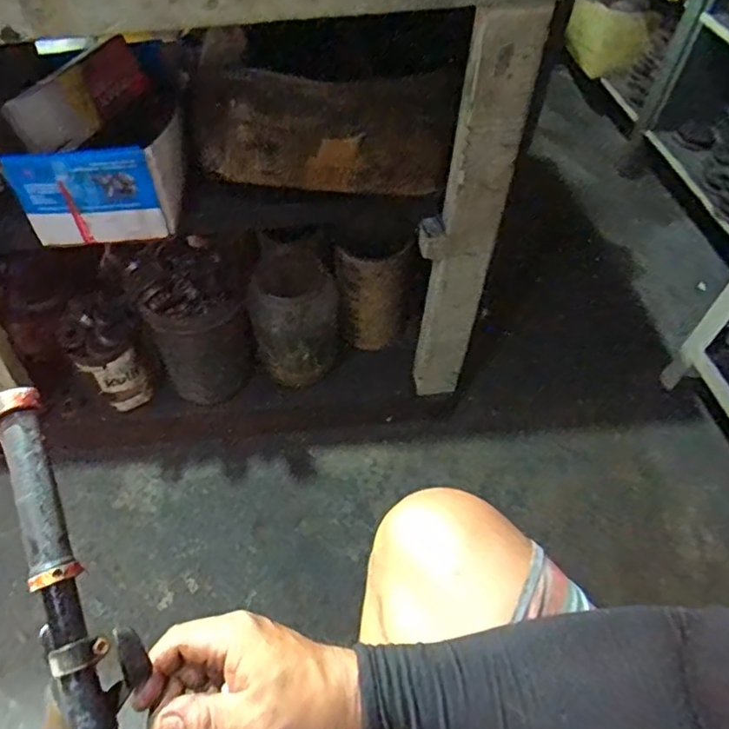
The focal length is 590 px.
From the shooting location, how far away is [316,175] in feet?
2.52

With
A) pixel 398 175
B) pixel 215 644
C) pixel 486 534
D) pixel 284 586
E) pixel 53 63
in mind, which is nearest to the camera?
pixel 215 644

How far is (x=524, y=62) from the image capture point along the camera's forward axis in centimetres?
63.0

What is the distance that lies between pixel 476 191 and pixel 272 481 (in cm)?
60.4

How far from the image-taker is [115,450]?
1017 mm

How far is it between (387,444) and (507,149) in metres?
0.58

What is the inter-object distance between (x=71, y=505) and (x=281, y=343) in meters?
0.45

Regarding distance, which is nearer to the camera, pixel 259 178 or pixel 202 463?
pixel 259 178

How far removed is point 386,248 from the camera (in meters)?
0.93

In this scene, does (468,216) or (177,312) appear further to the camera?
(177,312)

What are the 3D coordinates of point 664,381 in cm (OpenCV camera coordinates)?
(53.6, 2.5, 115.8)

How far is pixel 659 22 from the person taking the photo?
56.82 inches

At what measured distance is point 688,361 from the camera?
114.6 cm

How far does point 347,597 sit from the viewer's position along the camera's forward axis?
93.4 centimetres

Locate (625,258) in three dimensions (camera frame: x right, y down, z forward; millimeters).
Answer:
(583, -245, 1415)

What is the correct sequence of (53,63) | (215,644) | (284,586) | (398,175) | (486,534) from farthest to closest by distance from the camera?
(284,586)
(398,175)
(53,63)
(486,534)
(215,644)

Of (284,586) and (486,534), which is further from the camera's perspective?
(284,586)

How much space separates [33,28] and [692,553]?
113.6 centimetres

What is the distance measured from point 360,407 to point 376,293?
227 millimetres

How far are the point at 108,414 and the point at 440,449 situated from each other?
1.944 ft

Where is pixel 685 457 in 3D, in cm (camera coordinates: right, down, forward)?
(54.0, 15.4, 110.5)

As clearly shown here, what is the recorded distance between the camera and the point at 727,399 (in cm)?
107.0

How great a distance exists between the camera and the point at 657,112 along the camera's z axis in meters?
1.48
